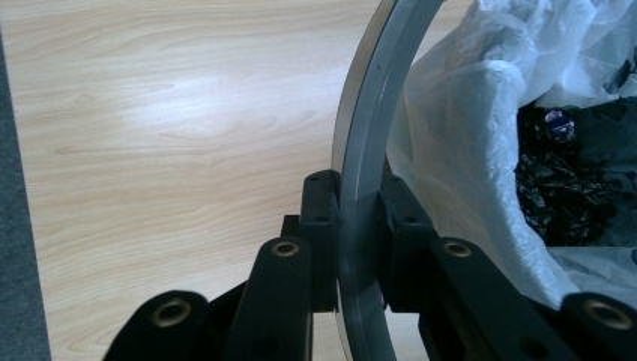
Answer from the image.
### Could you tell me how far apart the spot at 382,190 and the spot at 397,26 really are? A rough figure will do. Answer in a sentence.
It's about 4 cm.

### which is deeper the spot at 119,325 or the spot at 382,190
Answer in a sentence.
The more distant is the spot at 119,325.

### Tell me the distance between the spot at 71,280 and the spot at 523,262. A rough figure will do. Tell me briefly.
approx 45 cm

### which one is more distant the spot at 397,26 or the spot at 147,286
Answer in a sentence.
My answer is the spot at 147,286.

